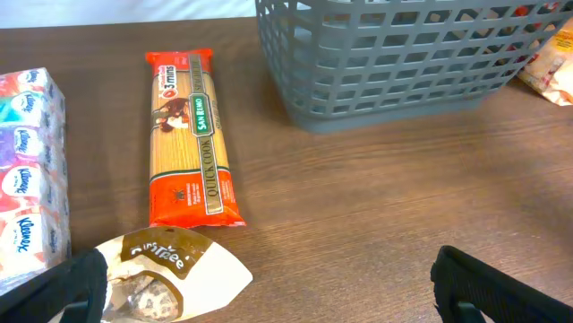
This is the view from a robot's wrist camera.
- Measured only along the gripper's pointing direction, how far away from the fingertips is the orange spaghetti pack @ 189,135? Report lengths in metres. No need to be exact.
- Approx. 0.25 m.
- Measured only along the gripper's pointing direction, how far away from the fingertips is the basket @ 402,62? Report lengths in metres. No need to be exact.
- Approx. 0.26 m.
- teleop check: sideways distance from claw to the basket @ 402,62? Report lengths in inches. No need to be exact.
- Something like 5 in right.
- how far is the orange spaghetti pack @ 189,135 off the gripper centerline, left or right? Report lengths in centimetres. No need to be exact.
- Roughly 11 cm left for the orange spaghetti pack @ 189,135.
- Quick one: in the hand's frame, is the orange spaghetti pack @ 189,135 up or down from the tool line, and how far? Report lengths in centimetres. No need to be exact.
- In the gripper's own frame, the vertical correction needed to align with the orange spaghetti pack @ 189,135 is 5 cm down.
